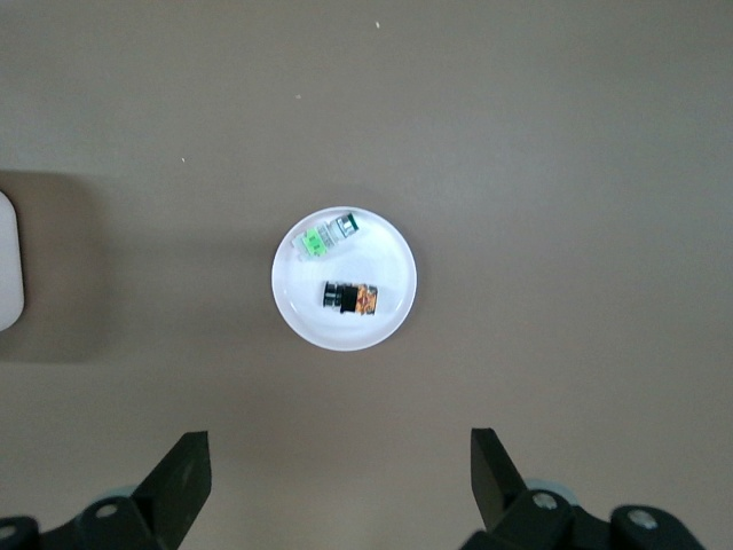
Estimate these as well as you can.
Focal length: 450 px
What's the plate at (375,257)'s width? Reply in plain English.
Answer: 186 mm or so.
